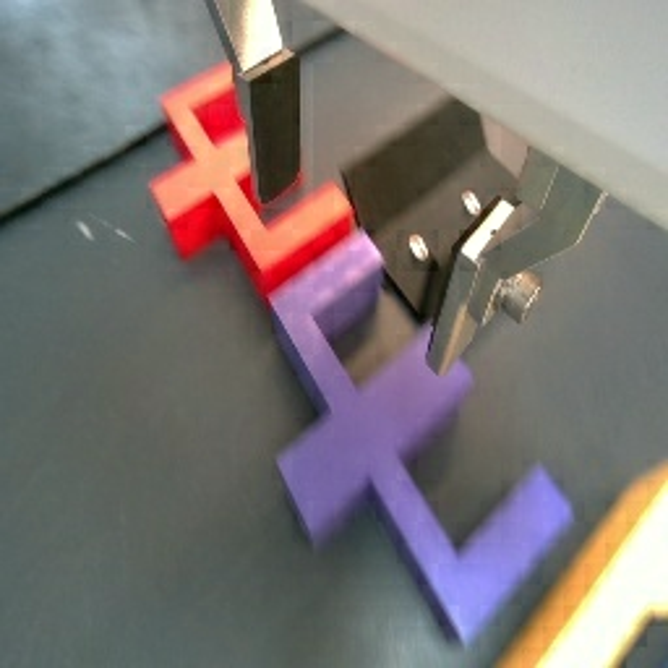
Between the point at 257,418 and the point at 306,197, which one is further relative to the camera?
the point at 306,197

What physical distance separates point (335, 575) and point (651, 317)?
0.762 ft

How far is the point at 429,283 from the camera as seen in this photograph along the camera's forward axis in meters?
0.240

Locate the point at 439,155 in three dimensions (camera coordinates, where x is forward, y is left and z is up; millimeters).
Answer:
(292, -81, 98)

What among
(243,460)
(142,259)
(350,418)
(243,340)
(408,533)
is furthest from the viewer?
(142,259)

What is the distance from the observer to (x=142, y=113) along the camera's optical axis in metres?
0.327

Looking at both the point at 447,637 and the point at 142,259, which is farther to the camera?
the point at 142,259

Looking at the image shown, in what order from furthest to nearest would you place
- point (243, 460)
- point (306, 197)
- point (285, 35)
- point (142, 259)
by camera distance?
point (285, 35) → point (306, 197) → point (142, 259) → point (243, 460)

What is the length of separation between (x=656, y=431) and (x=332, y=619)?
196mm

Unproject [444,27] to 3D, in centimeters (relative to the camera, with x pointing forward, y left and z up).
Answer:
(6.6, -1.9, 3.8)

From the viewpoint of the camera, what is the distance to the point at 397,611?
0.194 metres

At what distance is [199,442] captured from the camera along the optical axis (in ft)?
0.756

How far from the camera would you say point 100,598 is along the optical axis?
199 millimetres

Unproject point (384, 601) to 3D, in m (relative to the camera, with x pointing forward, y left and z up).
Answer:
(0.196, -0.028, -0.096)

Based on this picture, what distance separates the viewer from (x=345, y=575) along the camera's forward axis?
0.661ft

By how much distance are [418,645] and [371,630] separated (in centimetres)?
2.2

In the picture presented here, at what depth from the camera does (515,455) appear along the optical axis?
224 millimetres

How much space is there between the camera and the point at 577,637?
0.142m

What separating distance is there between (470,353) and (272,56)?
171mm

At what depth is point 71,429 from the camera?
0.769 feet

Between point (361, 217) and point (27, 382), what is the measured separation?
222 mm

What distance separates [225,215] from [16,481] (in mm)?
164

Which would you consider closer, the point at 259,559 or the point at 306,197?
the point at 259,559
